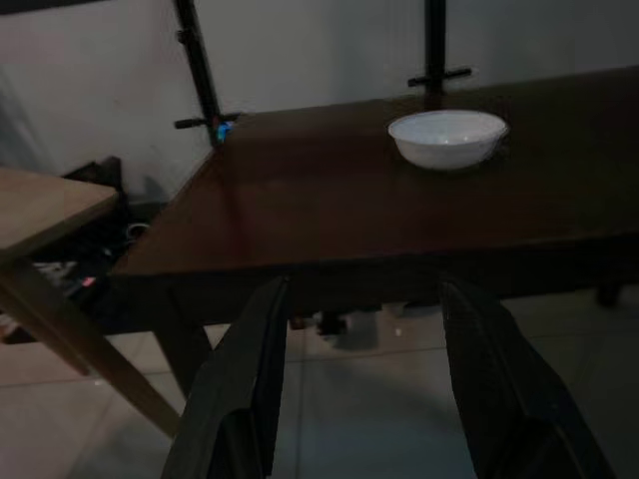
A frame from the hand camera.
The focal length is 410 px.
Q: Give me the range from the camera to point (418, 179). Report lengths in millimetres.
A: 464
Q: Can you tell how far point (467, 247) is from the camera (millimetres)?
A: 337
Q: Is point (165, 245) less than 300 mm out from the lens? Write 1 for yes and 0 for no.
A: 0
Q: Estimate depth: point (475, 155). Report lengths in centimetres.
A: 44.7
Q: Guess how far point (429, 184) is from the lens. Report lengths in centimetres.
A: 44.7
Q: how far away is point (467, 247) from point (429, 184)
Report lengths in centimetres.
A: 12.8
